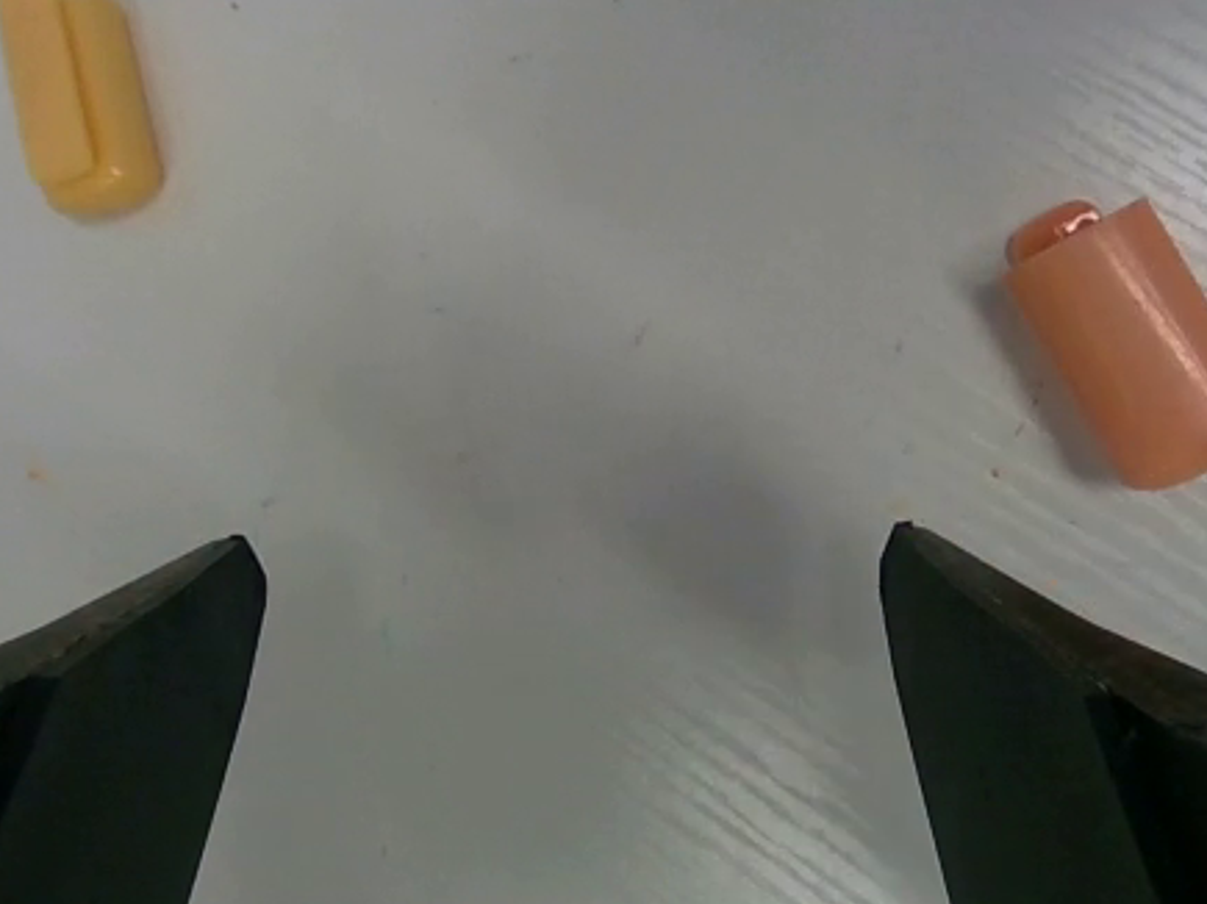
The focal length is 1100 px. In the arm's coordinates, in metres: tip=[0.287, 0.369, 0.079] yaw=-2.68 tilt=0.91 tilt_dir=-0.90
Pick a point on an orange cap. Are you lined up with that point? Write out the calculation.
Orange cap: pixel (1136, 342)
Spot straight below the gripper: (648, 526)
Gap right in the picture ≈ 0.076 m
Gap up in the picture ≈ 0.028 m
Picture right, in the arm's axes = (cos(yaw), sin(yaw)) = (cos(-2.68), sin(-2.68)) = (-0.895, -0.445)
Picture up, in the arm's axes = (-sin(yaw), cos(yaw)) = (0.445, -0.895)
Move = gap right × picture right + gap up × picture up = 0.076 × (-0.895, -0.445) + 0.028 × (0.445, -0.895) = (-0.056, -0.059) m
Target = tip + move = (0.287, 0.369) + (-0.056, -0.059) = (0.231, 0.310) m
Length of the move = √((-0.056)² + (-0.059)²) = 0.081 m
Lined up (within 0.02 m)? 0.081 ≥ 0.02, so no
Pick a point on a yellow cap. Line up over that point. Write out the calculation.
Yellow cap: pixel (84, 87)
Spot straight below the gripper: (648, 526)
Gap right in the picture ≈ -0.103 m
Gap up in the picture ≈ 0.083 m
Picture right, in the arm's axes = (cos(yaw), sin(yaw)) = (cos(-2.68), sin(-2.68)) = (-0.895, -0.445)
Picture up, in the arm's axes = (-sin(yaw), cos(yaw)) = (0.445, -0.895)
Move = gap right × picture right + gap up × picture up = -0.103 × (-0.895, -0.445) + 0.083 × (0.445, -0.895) = (0.129, -0.028) m
Target = tip + move = (0.287, 0.369) + (0.129, -0.028) = (0.416, 0.341) m
Length of the move = √(0.129² + (-0.028)²) = 0.132 m
Lined up before moving (within 0.02 m)? 0.132 ≥ 0.02, so no
